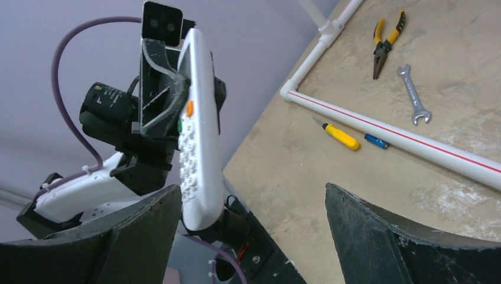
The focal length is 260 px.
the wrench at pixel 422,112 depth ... 36 centimetres.
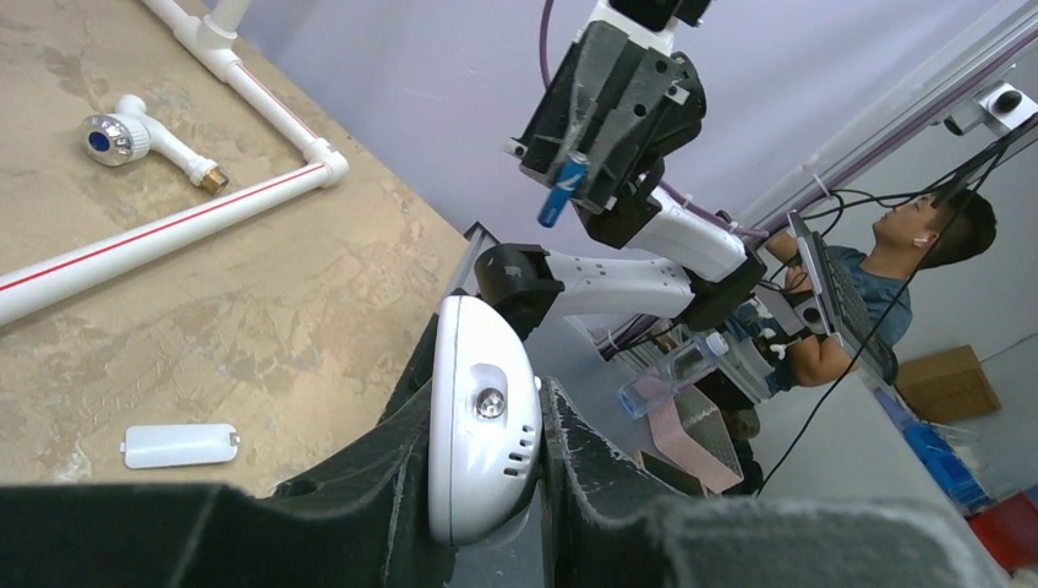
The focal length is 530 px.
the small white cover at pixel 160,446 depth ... 32 centimetres.
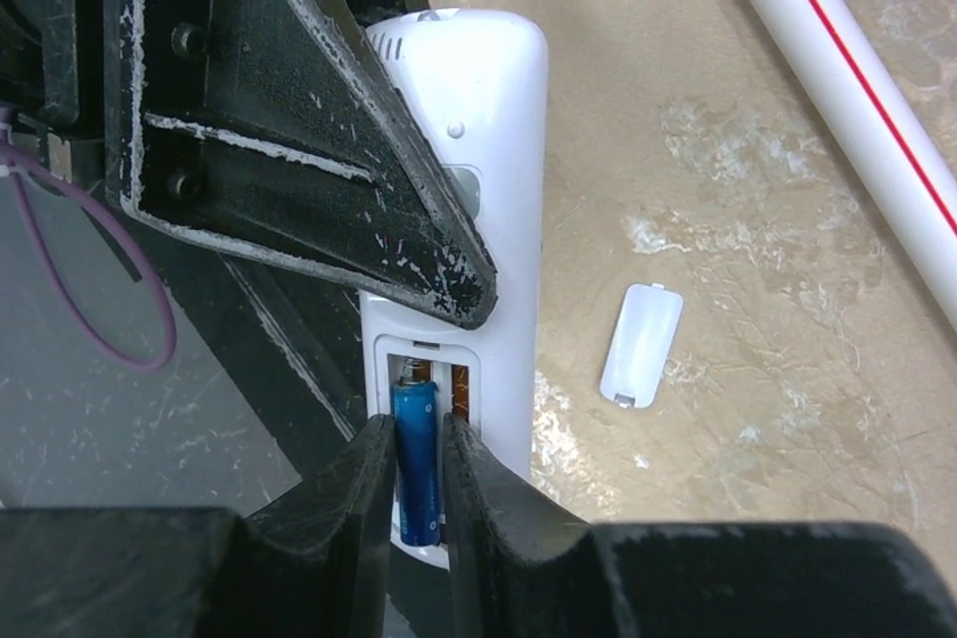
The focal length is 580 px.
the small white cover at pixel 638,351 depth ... 29 centimetres.
